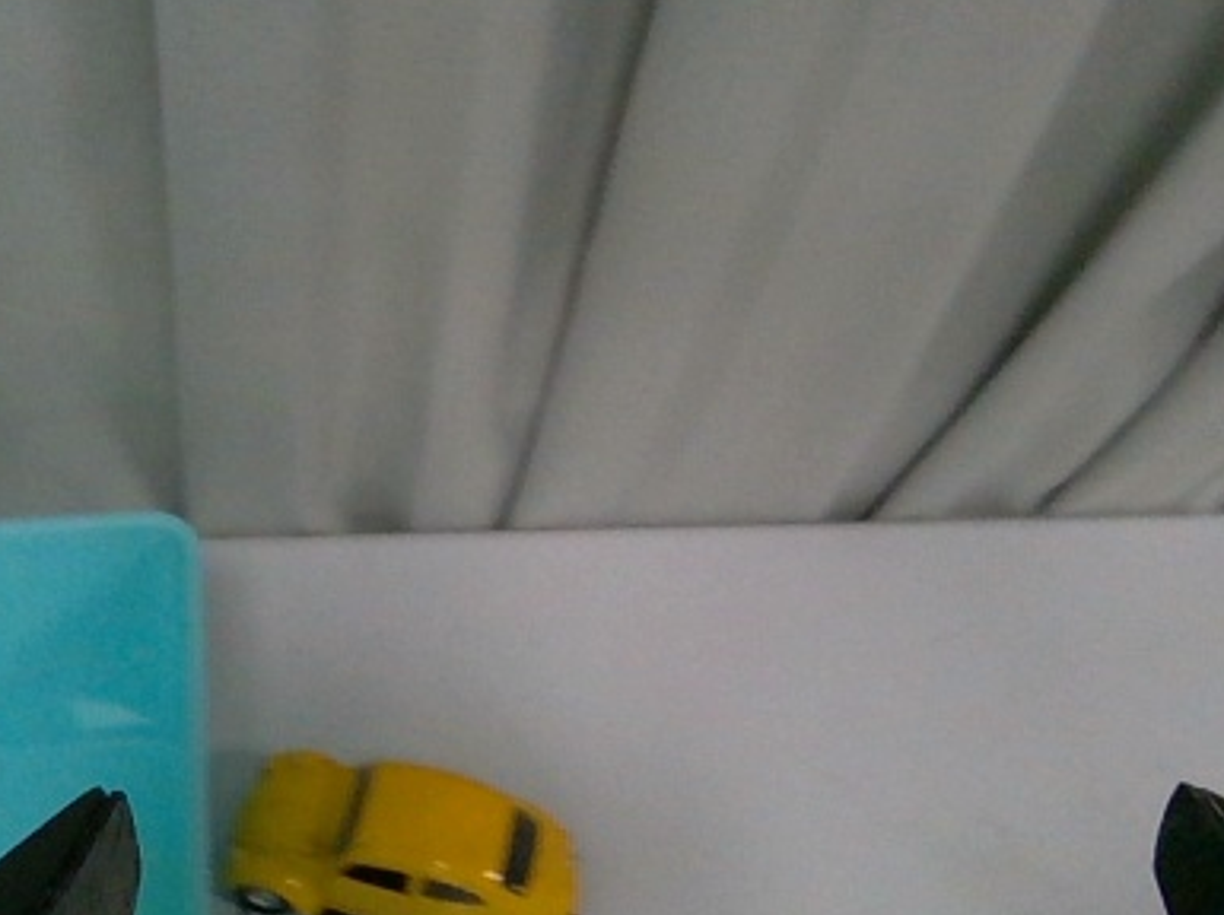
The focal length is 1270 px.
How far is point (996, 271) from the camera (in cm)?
42.1
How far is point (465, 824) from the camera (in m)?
0.373
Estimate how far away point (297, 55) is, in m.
0.321
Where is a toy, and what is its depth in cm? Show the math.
Position in the image: (411, 849)
Edges: (243, 818), (576, 889)
Span in the image = √((576 - 243)² + (889 - 818)²) = 340 px
Real span ≈ 10.3 cm
Depth = focal length × real span / span in the image = 1270 × 10.3 / 340 = 38.5 cm
